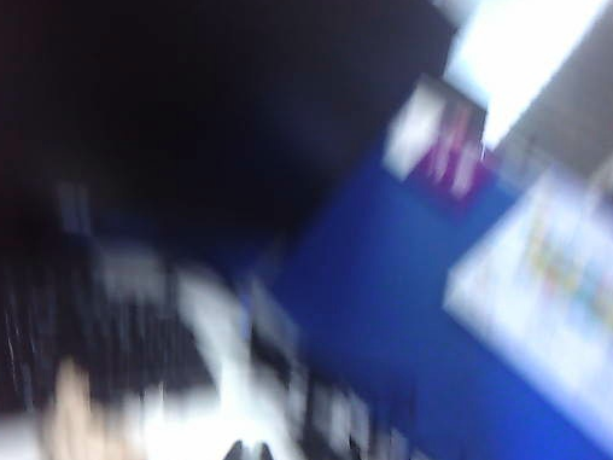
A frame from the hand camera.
the point at (496,304) / the point at (303,242) distance (meters): 0.34
the point at (584,70) depth (meters): 1.81
depth separation the point at (46,106) to the point at (289,286) (meters): 0.57
less depth (the point at (163,382) vs the point at (303,242)): point at (163,382)
distance from camera to the point at (150,287) (meters): 0.59
the point at (496,304) distance from lens (meters): 0.74
